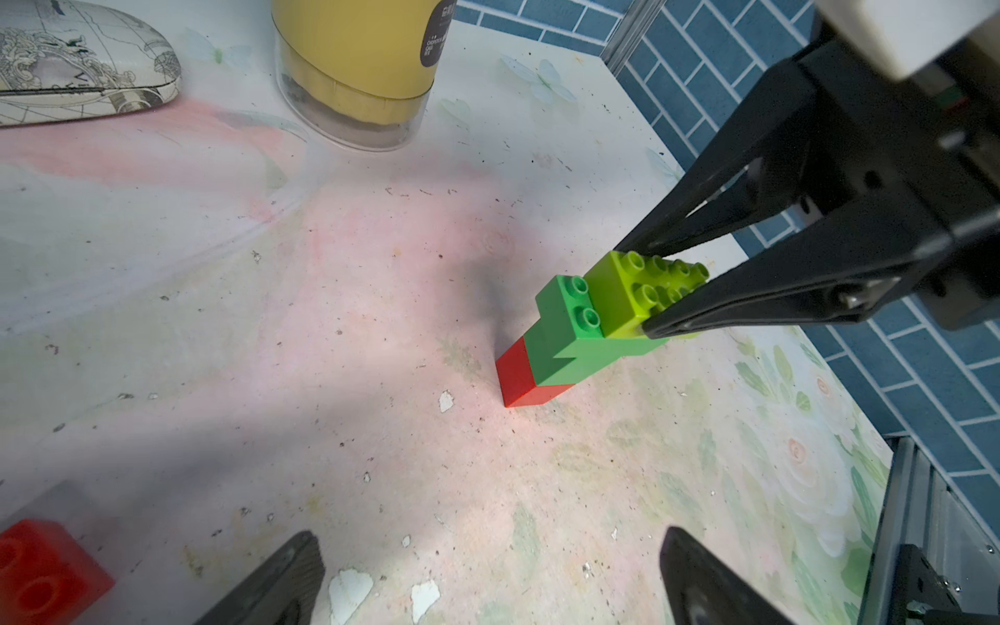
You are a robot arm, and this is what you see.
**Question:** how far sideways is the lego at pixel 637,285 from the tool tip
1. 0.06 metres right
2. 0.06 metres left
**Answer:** 1. 0.06 metres right

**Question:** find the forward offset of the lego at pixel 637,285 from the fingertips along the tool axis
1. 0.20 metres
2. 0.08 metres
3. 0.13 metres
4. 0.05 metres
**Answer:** 2. 0.08 metres

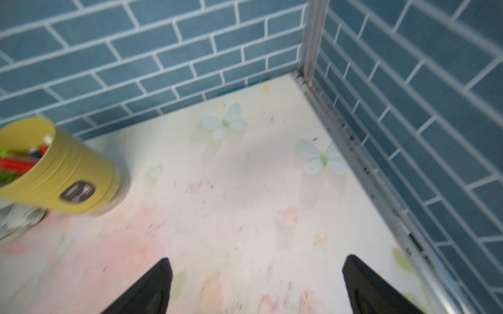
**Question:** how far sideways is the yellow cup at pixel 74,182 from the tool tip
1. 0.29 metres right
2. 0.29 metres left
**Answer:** 2. 0.29 metres left

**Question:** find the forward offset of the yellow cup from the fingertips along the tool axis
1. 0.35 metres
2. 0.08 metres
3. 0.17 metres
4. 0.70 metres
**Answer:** 3. 0.17 metres

